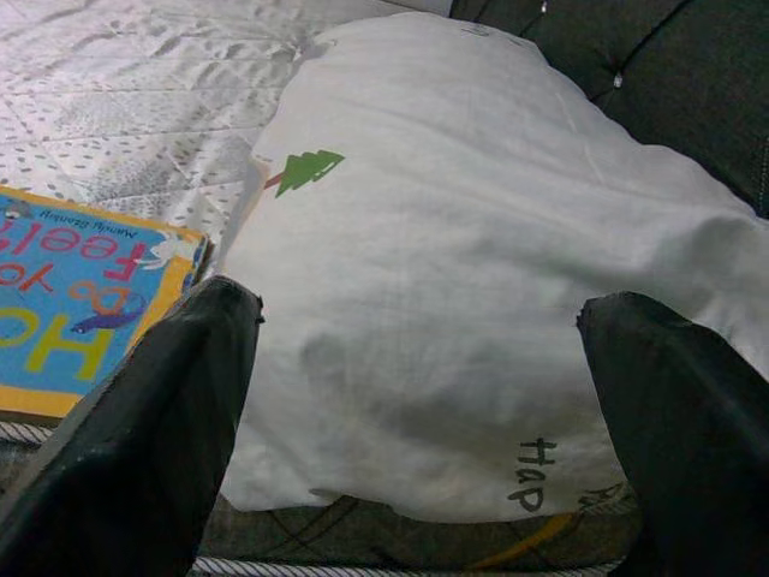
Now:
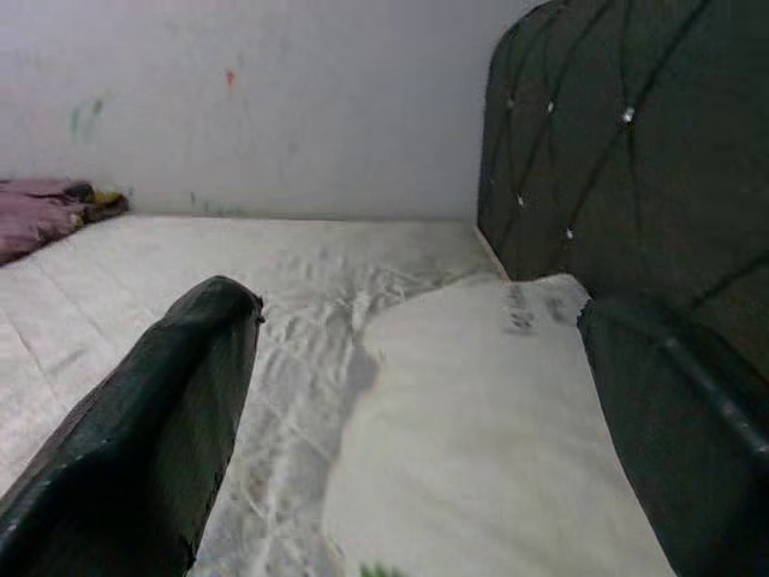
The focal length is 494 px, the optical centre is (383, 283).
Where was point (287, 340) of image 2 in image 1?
[228, 59]
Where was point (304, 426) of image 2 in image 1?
[238, 125]
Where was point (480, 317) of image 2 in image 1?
[440, 22]
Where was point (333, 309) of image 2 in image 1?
[281, 48]
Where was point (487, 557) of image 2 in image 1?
[411, 139]
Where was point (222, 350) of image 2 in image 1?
on the gripper
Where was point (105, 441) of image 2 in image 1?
on the gripper
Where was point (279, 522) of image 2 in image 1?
[204, 184]
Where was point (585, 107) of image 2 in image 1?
out of view
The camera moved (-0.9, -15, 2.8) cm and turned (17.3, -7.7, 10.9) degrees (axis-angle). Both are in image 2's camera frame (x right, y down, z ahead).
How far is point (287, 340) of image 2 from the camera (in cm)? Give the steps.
In image 1: (228, 59)
Lens distortion: small
With the camera's turn undone = (228, 59) rotated by (-17.3, 7.7, -10.9) degrees = (285, 248)
Shift in y = 248 − 340 = -92 px
Pixels from centre = 248 − 283 = -35 px
Depth = (focal length × move down − pixels from centre × move ahead) / shift = (494 × (-15) − (-35) × 2.8) / (-92) = (-7410 − (-98)) / (-92) = -7312 / (-92) = 79.5 cm
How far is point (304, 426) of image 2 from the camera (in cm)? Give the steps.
In image 1: (238, 125)
Lens distortion: small
With the camera's turn undone = (238, 125) rotated by (-17.3, 7.7, -10.9) degrees = (301, 303)
Shift in y = 303 − 426 = -123 px
Pixels from centre = 303 − 283 = 20 px
Depth = (focal length × move down − pixels from centre × move ahead) / shift = (494 × (-15) − 20 × 2.8) / (-123) = (-7410 − 56) / (-123) = -7466 / (-123) = 60.7 cm
